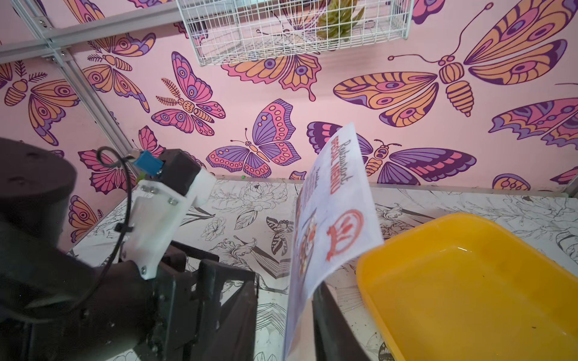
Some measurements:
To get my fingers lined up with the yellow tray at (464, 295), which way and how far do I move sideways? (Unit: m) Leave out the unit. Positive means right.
0.278
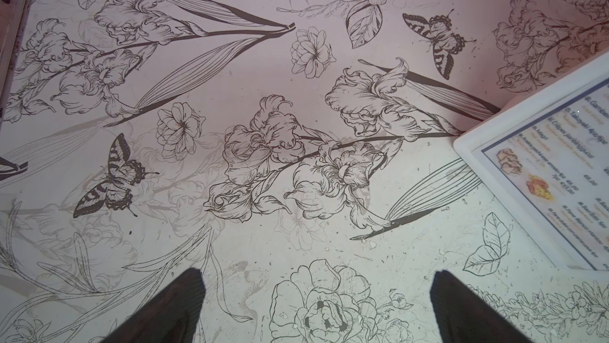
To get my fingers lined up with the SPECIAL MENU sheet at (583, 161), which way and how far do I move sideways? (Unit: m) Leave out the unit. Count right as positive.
0.206
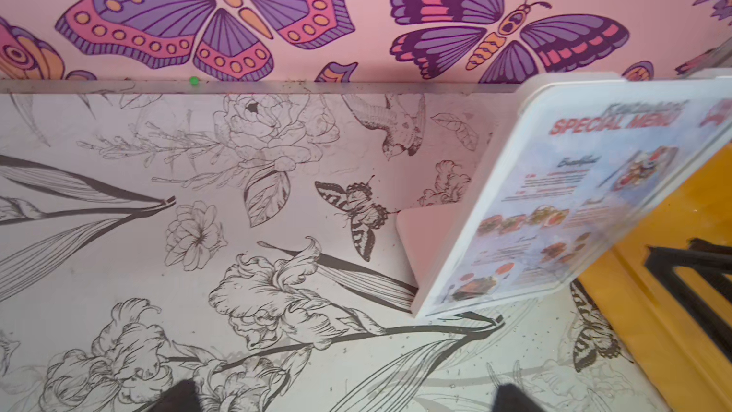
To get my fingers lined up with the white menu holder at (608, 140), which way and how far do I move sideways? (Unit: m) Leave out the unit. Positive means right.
0.143
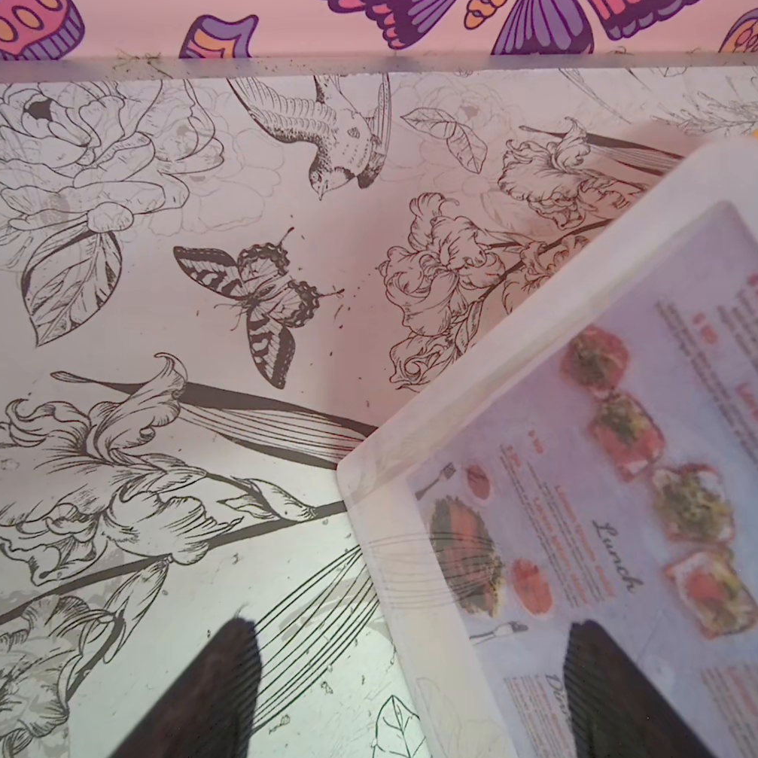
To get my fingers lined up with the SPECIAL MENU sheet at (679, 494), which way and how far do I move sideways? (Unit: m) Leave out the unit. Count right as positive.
0.059
